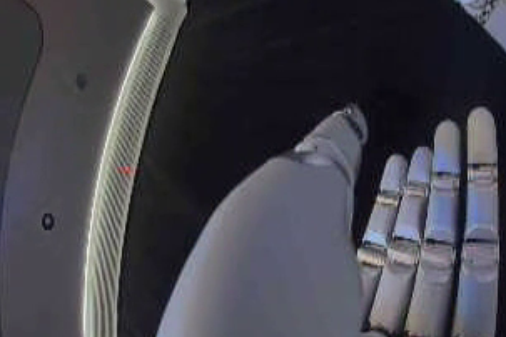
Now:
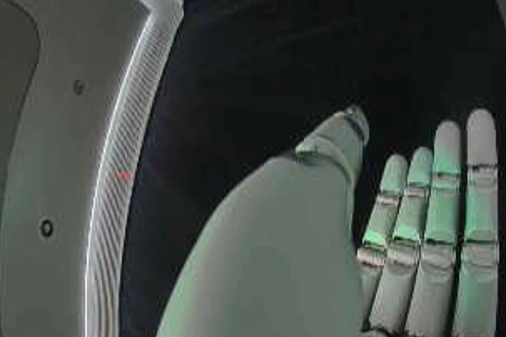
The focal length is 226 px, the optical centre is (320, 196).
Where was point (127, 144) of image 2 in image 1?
[129, 140]
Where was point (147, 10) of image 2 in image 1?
[151, 7]
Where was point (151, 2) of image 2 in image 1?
out of view
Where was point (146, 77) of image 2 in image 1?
[148, 74]
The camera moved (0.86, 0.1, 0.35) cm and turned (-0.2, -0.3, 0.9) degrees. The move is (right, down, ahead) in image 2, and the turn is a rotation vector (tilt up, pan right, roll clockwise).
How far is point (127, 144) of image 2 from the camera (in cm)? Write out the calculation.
Same point in image 1: (129, 140)
Lens distortion: too large to triangulate
Estimated depth: about 80.7 cm
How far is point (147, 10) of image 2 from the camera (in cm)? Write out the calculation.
Same point in image 1: (151, 7)
Lens distortion: too large to triangulate
Estimated depth: about 86.0 cm
